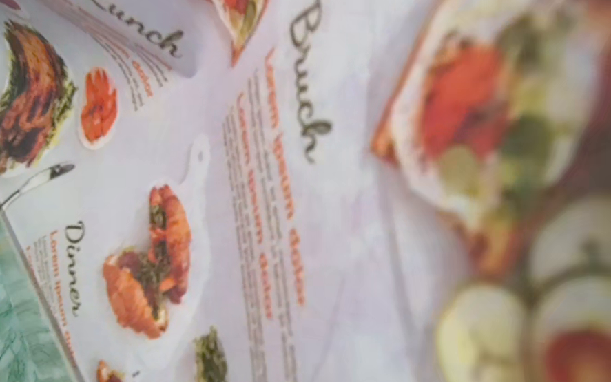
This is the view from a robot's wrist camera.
### please estimate depth for pixel (x=46, y=62)
Answer in centimeters. Just the number.
15.7

### How far off is pixel (x=258, y=102) from whoever took this picture (centimeters)? Just the number.
9.0

### Give me the depth of pixel (x=63, y=221). Answer in centimeters. Just the number.
15.3

